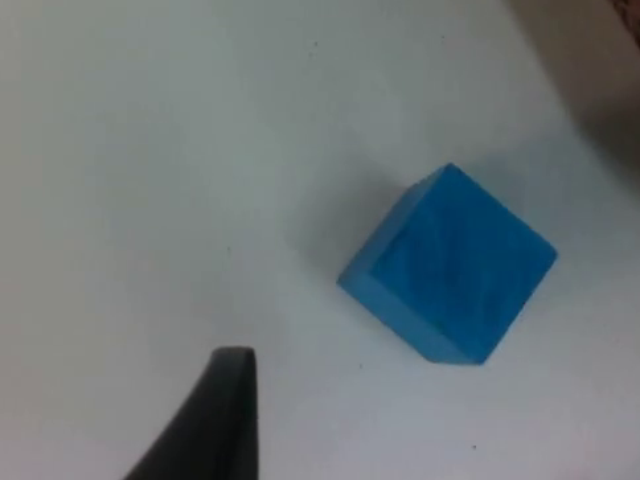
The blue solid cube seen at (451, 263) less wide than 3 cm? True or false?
false
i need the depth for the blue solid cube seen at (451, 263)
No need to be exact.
28 cm
